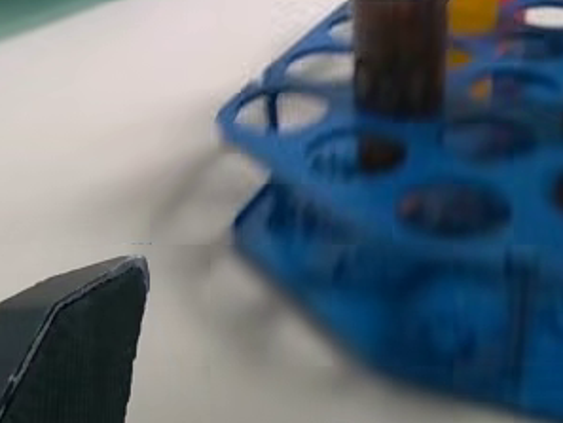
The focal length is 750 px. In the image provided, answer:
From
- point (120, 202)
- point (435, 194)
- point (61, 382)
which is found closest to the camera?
point (61, 382)

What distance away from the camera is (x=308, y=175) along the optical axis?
199 mm

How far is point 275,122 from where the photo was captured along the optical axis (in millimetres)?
245

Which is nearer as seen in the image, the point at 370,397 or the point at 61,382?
the point at 61,382

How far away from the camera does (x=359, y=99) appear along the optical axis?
22.4 cm

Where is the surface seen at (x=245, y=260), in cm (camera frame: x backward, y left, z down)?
(-23.8, 1.1, 1.6)

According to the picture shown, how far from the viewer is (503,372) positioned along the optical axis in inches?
7.15

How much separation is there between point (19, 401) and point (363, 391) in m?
0.135

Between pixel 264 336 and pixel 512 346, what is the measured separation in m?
0.068

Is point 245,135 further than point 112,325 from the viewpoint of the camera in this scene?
Yes

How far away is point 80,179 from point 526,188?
0.174 meters

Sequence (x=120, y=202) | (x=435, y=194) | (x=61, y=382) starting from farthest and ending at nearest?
(x=120, y=202) → (x=435, y=194) → (x=61, y=382)

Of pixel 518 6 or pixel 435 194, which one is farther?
pixel 518 6

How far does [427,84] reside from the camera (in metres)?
0.217

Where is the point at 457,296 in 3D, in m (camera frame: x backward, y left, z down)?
(-0.187, -0.045, 0.022)

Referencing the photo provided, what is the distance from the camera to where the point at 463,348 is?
7.32 inches

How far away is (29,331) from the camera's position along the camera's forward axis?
0.074 metres

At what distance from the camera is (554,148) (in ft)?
0.658

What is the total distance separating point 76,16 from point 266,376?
330 millimetres

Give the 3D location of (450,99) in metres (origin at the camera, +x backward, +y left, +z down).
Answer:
(-0.230, -0.052, -0.035)

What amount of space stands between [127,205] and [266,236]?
0.057 meters

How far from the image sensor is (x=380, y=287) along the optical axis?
20.5cm

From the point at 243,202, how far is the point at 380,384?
0.096 m
